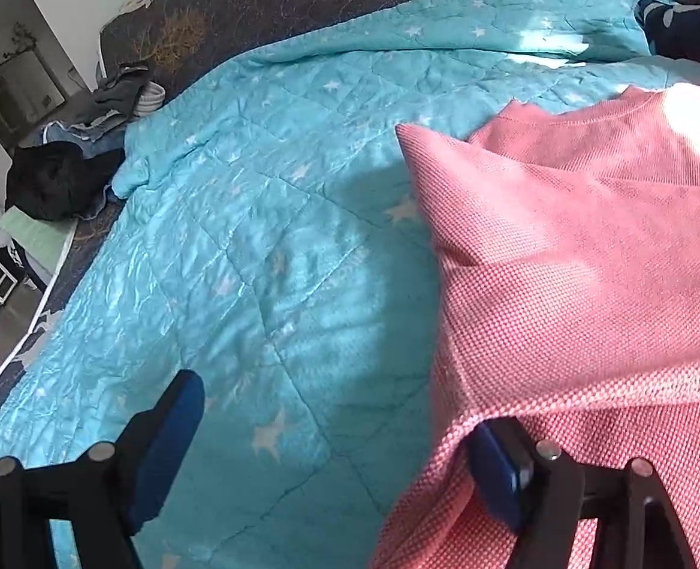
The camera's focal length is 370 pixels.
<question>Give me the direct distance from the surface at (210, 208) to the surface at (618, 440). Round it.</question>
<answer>Approximately 18 in.</answer>
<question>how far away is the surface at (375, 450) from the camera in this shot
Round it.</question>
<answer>Estimated at 5 in.</answer>
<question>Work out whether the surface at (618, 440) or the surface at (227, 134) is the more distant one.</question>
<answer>The surface at (227, 134) is further.</answer>
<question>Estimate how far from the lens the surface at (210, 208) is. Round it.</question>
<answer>It's about 17 in away.</answer>
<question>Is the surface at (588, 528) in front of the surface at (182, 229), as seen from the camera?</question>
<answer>Yes.</answer>
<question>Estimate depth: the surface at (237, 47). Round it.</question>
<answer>Somewhere near 29 in.</answer>
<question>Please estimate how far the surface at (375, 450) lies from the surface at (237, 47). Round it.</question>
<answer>Estimated: 37 in.</answer>
